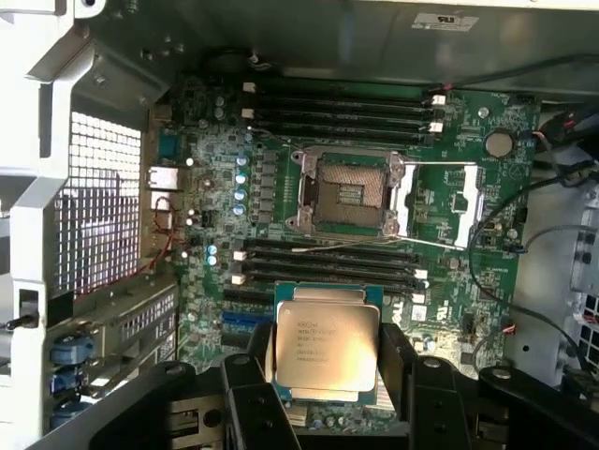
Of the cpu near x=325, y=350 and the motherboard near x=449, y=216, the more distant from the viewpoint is the motherboard.
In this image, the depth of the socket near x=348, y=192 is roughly 30.7 cm.
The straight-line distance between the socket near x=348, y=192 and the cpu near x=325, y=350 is 18.6 cm.
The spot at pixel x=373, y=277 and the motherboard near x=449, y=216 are 8.1 cm apart.
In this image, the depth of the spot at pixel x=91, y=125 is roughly 22.4 cm.
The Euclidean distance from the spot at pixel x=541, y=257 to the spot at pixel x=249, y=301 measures 25.8 cm.
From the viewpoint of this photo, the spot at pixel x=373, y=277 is 31.5 cm away.
